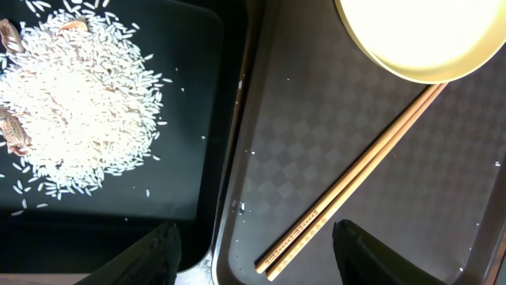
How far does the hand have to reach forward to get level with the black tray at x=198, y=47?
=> 12.1 cm from the fingertips.
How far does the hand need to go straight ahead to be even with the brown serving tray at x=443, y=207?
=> The brown serving tray at x=443, y=207 is 13.5 cm ahead.
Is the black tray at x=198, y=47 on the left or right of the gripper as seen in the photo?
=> The answer is left.
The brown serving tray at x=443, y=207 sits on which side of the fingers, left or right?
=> Right, judging by the image.
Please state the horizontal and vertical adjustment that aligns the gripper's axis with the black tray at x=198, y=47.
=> Move the gripper 4.0 cm left and 5.3 cm up.
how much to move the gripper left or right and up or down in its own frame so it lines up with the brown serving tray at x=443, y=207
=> It's 19.4 cm right and 10.1 cm down.
